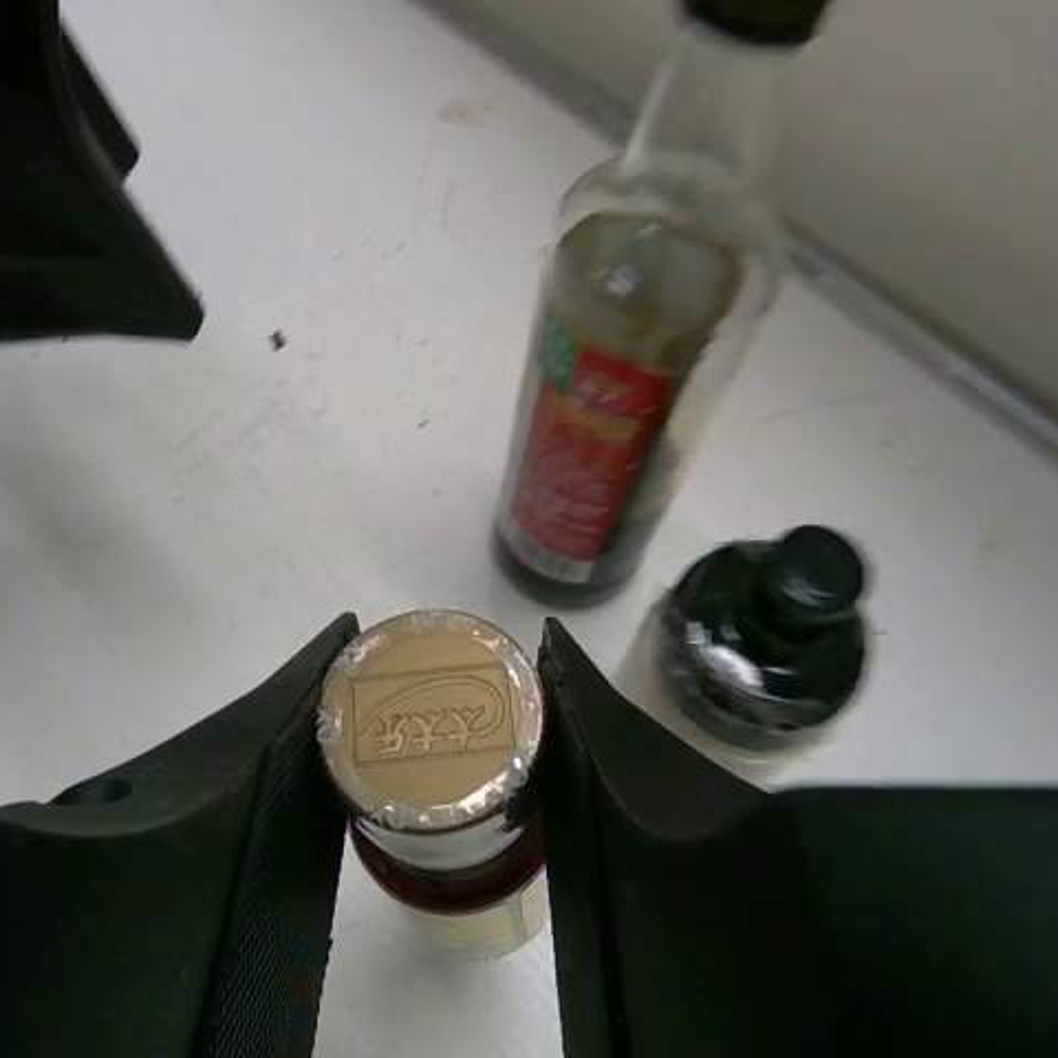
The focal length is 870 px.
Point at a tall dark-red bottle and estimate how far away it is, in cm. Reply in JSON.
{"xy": [618, 417], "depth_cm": 24.9}
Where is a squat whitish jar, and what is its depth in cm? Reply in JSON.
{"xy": [761, 651], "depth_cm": 22.9}
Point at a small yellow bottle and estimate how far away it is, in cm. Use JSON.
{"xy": [433, 717], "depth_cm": 10.2}
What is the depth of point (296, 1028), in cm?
10.1
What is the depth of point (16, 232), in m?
0.202
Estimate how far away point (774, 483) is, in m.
0.401
